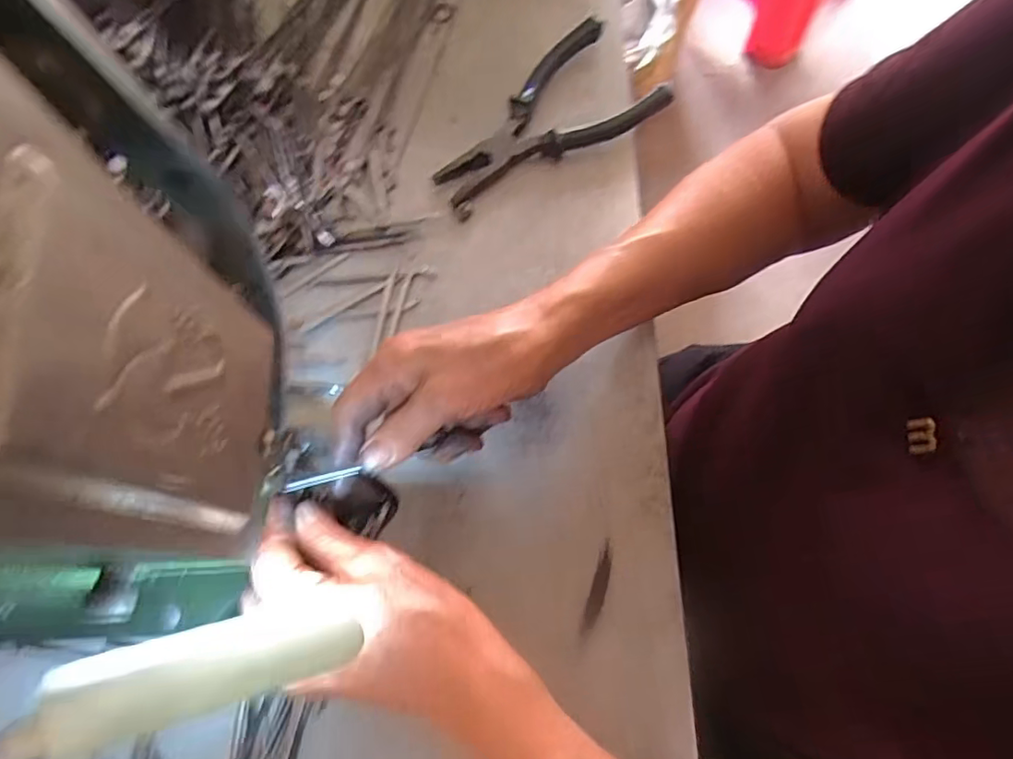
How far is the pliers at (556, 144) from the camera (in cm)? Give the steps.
Edge pixels: (434, 174), (602, 34)
True size across the line of sight ~ 15.9 cm
Size in pixels = sqrt((602 - 434)**2 + (174 - 34)**2) = 219 px
Focal length ~ 550 px
Distance from the camera = focal length * true size / size in pixels = 550 * 15.9 / 219 = 39.9 cm
